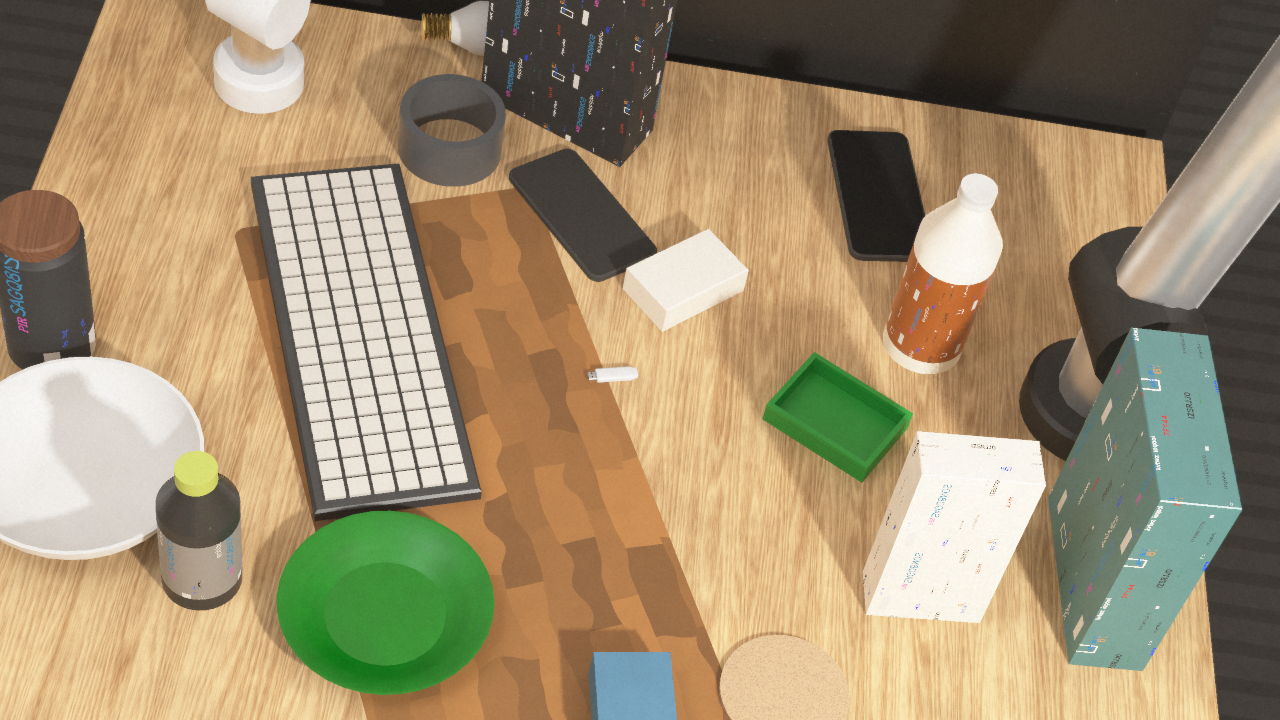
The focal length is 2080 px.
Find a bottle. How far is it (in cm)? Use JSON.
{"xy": [945, 280], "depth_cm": 168.3}
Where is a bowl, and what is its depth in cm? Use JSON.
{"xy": [87, 455], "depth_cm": 160.4}
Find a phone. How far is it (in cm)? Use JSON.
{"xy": [582, 214], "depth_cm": 182.7}
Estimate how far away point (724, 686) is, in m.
1.55
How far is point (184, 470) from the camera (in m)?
1.45
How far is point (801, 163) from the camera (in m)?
1.92
